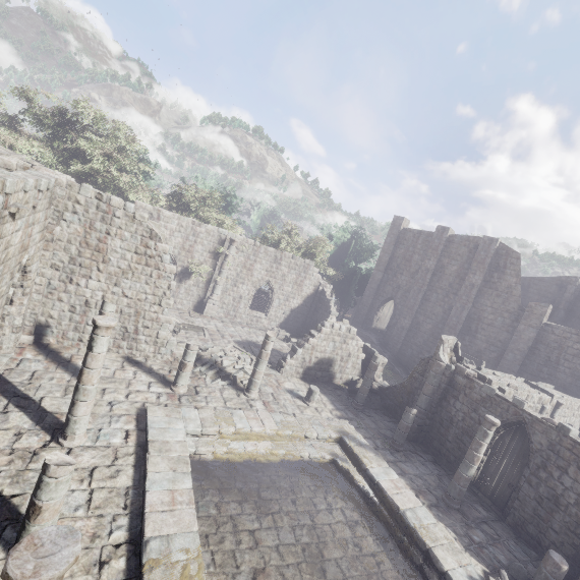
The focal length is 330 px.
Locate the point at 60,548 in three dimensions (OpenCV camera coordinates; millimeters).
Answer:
(-2298, 2606, 3287)

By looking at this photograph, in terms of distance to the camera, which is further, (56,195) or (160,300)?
(160,300)

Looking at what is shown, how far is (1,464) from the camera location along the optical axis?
333 inches

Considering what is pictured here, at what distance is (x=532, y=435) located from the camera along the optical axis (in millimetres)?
13176

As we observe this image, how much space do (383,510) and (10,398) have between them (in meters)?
13.3

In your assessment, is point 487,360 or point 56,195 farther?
point 487,360

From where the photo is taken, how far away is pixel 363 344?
23.1 meters

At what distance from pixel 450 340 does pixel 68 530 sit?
59.7ft

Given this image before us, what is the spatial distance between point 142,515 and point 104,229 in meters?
11.1

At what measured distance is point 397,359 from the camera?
30574 mm

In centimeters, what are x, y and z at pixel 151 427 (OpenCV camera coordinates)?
(-466, 466, 1102)

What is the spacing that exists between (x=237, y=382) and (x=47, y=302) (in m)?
9.06

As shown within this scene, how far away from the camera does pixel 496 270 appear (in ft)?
86.4

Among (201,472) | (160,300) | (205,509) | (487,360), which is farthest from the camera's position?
(487,360)

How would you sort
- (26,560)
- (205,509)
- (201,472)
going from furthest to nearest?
(201,472) → (205,509) → (26,560)

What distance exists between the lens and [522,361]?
23654 millimetres

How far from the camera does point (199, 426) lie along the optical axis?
11.9 m

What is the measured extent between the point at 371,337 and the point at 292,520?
2299 cm

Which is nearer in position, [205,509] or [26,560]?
[26,560]

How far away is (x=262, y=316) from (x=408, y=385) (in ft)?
46.1

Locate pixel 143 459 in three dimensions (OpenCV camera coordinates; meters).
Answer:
(-4.46, 5.21, 10.02)

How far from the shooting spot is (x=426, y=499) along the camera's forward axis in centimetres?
1261

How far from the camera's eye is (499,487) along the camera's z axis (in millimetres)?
13889
